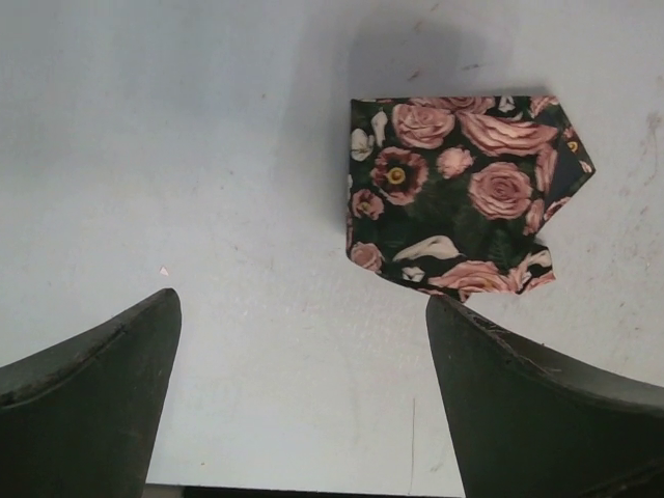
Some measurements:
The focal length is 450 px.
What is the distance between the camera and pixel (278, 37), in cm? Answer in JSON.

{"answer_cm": 19.4}

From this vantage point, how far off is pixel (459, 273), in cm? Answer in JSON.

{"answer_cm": 17.5}

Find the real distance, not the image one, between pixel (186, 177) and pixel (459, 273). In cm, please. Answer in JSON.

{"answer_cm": 12.5}

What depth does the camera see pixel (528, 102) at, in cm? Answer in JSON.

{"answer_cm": 22.9}

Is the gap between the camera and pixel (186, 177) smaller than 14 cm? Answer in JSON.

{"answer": false}

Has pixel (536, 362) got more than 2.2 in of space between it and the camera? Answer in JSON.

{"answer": true}

